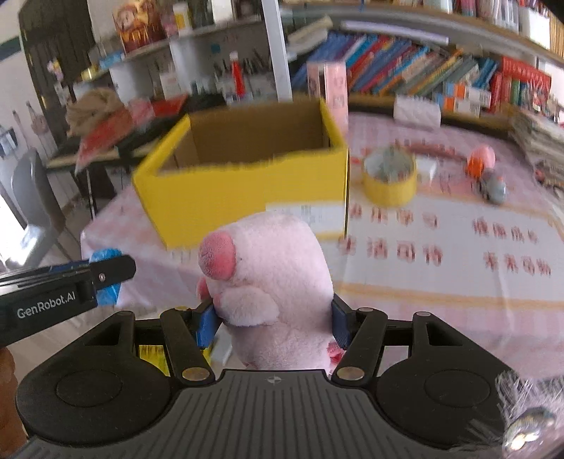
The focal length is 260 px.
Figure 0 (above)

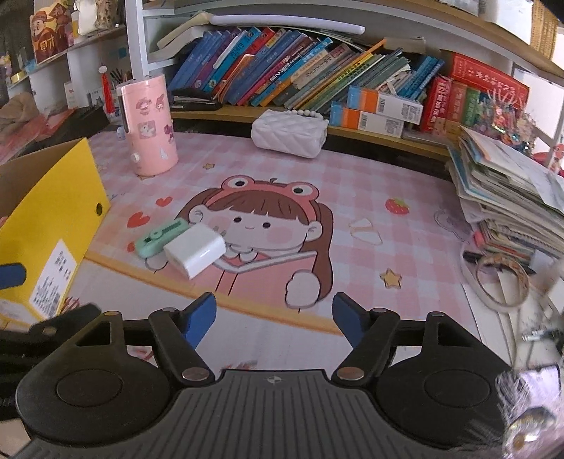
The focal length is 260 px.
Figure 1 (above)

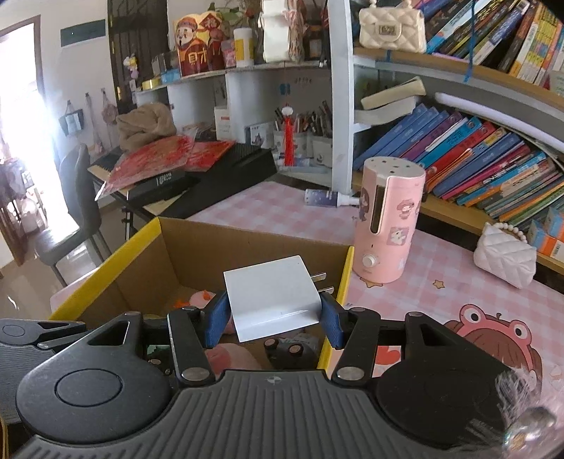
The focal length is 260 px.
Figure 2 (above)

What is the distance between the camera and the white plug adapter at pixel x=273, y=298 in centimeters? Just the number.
12.8
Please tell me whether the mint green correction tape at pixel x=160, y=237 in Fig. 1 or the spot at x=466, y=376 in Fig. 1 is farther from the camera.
mint green correction tape at pixel x=160, y=237 in Fig. 1
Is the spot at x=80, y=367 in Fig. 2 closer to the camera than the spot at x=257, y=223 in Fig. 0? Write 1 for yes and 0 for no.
1
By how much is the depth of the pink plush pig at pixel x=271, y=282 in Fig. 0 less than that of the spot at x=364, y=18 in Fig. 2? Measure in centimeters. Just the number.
22.9
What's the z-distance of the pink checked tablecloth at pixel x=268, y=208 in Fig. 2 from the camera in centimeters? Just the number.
56.1
